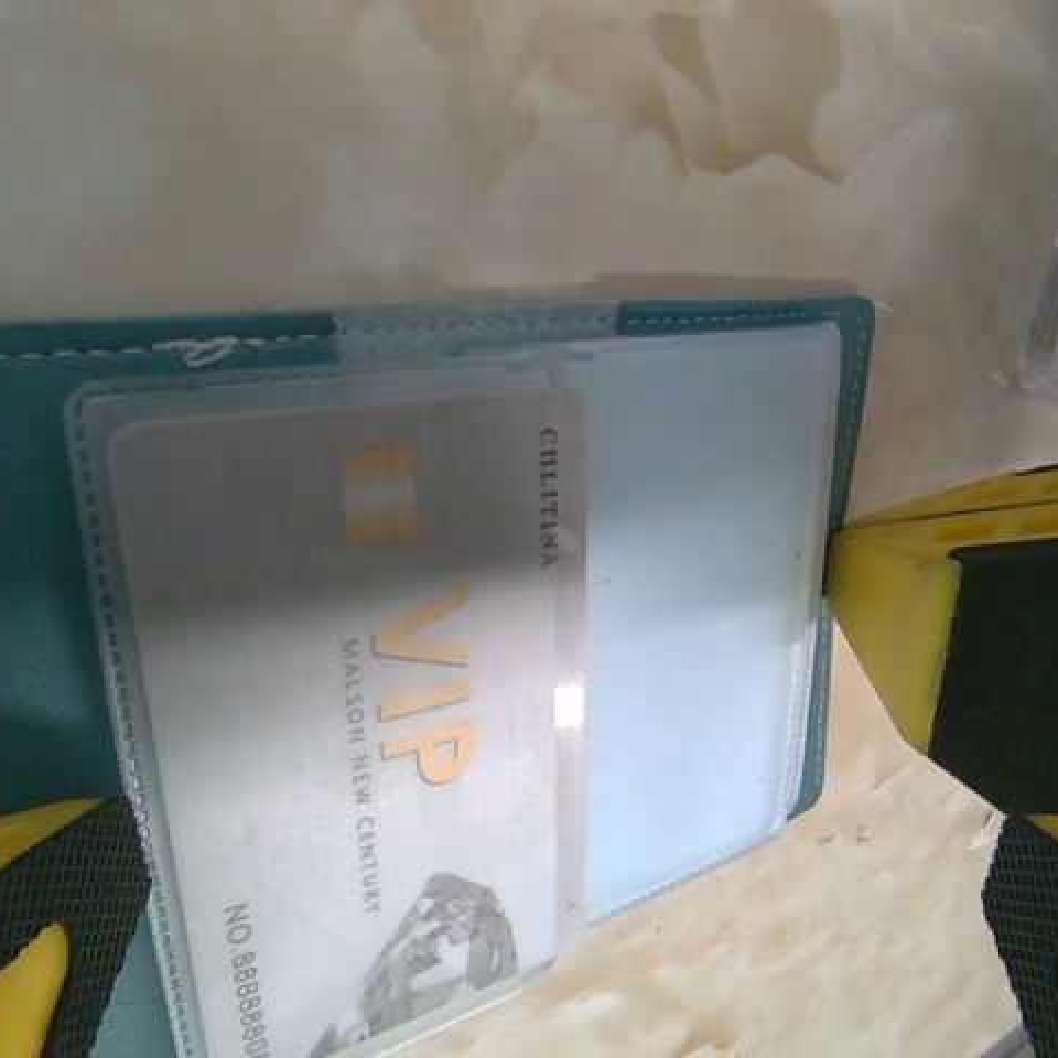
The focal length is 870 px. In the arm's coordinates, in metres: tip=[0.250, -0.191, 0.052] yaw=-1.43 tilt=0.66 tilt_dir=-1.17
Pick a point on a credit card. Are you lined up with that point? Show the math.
Credit card: pixel (344, 728)
Where the gripper would land if lowered straight down: (427, 730)
Gap right in the image ≈ -0.011 m
Gap up in the image ≈ 0.004 m
Image right, in the arm's axes = (cos(yaw), sin(yaw)) = (cos(-1.43), sin(-1.43)) = (0.140, -0.990)
Image up, in the arm's axes = (-sin(yaw), cos(yaw)) = (0.990, 0.140)
Move = gap right × image right + gap up × image up = -0.011 × (0.140, -0.990) + 0.004 × (0.990, 0.140) = (0.002, 0.011) m
Goal = tip + move = (0.250, -0.191) + (0.002, 0.011) = (0.252, -0.180) m
Distance to move = √(0.002² + 0.011²) = 0.011 m
Lined up (within 0.02 m)? 0.011 < 0.02, so yes
